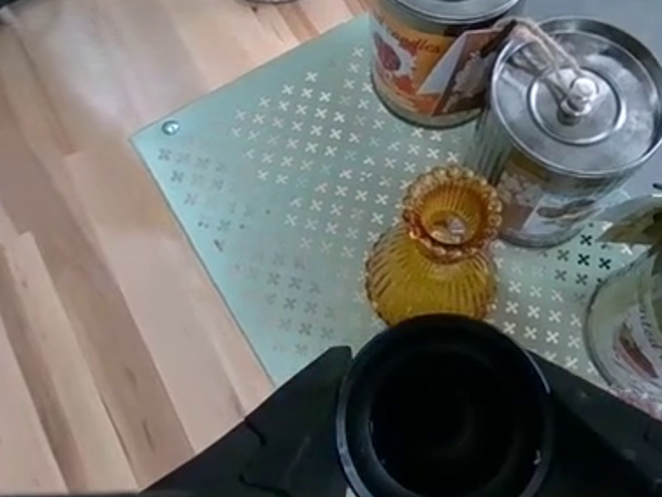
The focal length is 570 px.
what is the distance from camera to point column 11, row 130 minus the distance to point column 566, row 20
Point column 11, row 130 is 11.0 inches farther back.
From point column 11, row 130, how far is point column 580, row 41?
roughly 18.5 inches
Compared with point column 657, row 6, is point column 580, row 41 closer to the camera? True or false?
True
